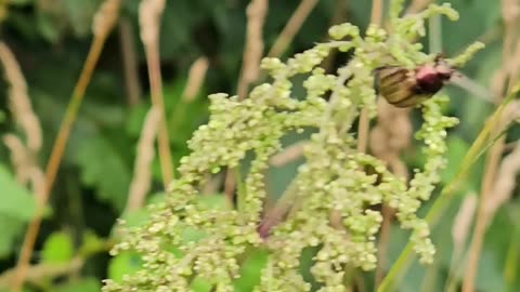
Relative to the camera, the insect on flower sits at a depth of 22.0cm.
